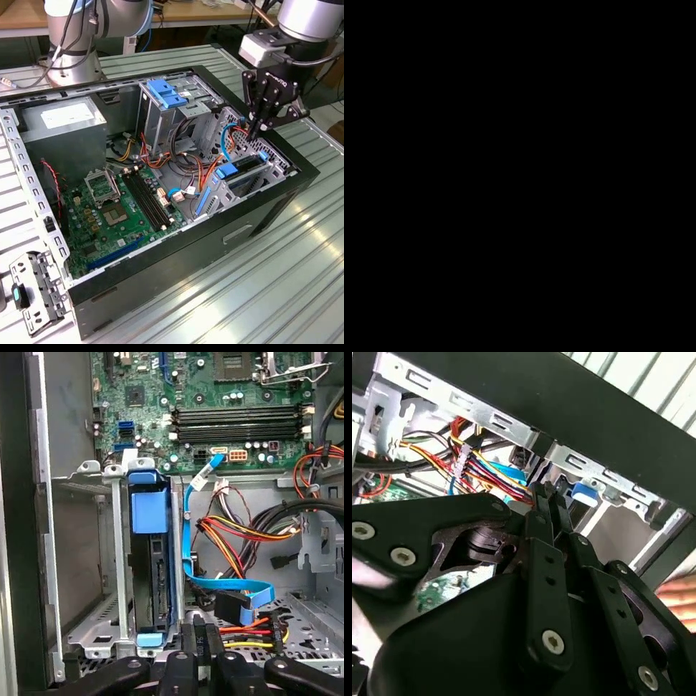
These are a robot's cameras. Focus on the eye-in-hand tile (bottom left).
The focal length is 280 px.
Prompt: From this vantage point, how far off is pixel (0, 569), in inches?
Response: 14.3in

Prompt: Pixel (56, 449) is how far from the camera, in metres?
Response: 0.245m

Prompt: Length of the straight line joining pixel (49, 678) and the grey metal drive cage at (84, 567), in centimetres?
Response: 12.0cm

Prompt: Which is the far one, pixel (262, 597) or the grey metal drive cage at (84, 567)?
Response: The grey metal drive cage at (84, 567)

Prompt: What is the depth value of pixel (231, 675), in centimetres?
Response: 9.3cm

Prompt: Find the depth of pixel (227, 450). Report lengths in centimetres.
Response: 31.3cm

